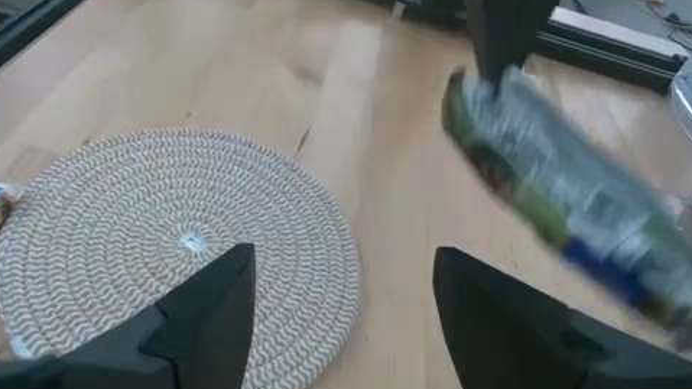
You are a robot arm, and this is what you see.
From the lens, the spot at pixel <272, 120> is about 36.8 cm away.
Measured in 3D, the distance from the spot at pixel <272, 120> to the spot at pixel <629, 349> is 32.7 cm.
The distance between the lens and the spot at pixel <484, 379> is 8.6 cm.
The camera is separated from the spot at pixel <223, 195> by 29.1 cm.
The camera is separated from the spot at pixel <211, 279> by 8.3 cm.
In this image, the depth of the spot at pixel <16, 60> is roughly 33.6 cm.
